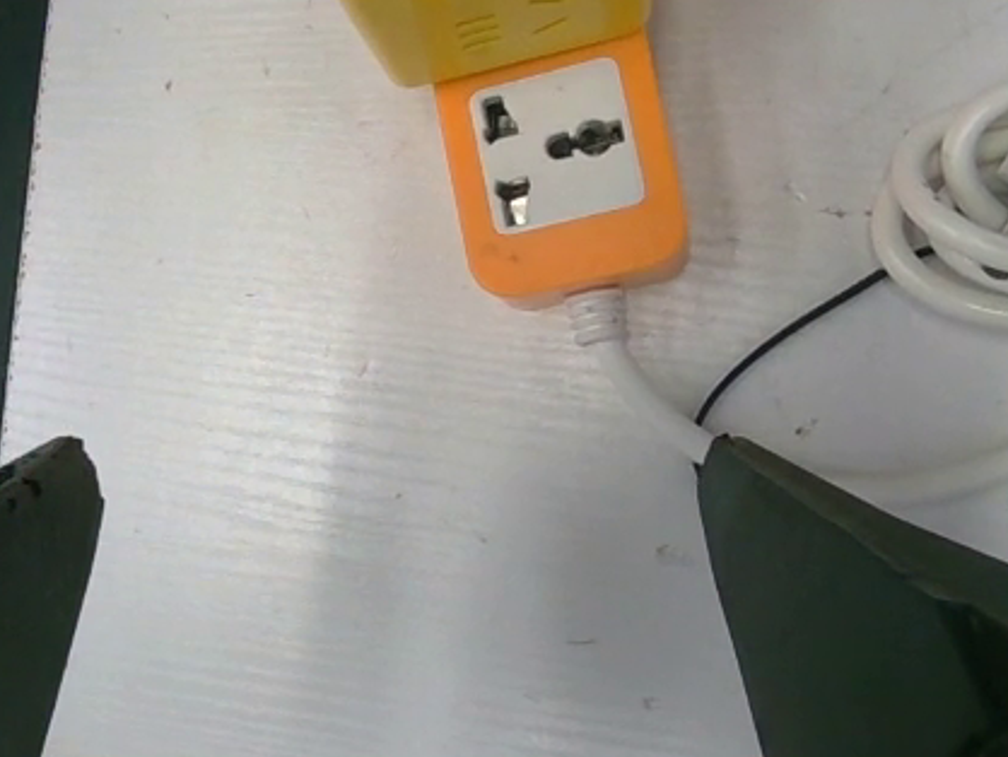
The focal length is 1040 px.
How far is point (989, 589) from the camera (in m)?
0.090
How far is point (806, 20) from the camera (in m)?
0.245
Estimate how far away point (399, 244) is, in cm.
26.7
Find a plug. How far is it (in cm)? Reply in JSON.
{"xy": [567, 186], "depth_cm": 22.6}
